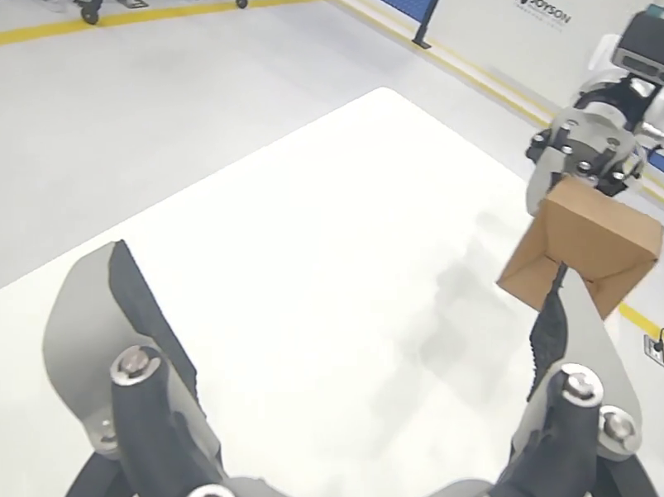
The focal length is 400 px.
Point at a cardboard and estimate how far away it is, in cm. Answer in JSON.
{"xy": [602, 239], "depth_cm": 26.1}
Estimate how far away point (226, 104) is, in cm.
167.5
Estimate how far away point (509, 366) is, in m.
0.477
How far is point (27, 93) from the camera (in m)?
1.300
